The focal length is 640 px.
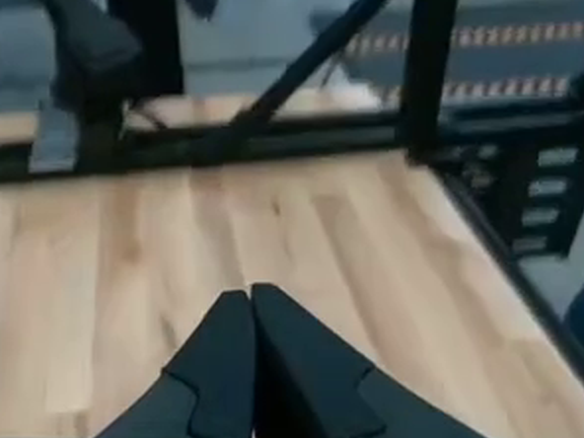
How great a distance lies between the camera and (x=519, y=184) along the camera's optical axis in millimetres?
887

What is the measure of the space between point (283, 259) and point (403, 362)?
0.494ft

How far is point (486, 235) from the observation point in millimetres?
645

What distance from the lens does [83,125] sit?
680 mm

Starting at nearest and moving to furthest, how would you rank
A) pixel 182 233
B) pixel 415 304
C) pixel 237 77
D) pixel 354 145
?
pixel 415 304, pixel 182 233, pixel 354 145, pixel 237 77

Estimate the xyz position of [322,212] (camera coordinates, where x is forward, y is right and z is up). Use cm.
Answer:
(66.9, 2.8, 0.7)

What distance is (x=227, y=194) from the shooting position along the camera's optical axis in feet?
2.256

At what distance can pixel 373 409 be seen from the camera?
67 mm

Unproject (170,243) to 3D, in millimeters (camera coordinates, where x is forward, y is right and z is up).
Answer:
(617, -120, -24)

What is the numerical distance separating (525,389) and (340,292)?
6.26 inches

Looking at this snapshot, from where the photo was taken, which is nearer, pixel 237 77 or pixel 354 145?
pixel 354 145

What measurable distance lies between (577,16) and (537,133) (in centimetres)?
257.4

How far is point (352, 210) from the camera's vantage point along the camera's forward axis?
2.213ft

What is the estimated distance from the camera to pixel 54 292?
1.809ft

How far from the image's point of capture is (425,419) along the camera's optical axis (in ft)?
0.217

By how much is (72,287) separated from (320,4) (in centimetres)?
294.7

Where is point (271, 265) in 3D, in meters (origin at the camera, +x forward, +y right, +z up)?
(0.598, -0.022, -0.043)

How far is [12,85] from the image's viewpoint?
100.47 inches

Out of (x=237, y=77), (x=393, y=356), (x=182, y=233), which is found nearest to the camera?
(x=393, y=356)

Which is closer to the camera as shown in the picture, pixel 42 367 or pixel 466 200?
pixel 42 367

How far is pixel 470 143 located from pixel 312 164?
234 mm

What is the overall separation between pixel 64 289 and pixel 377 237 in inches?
11.85
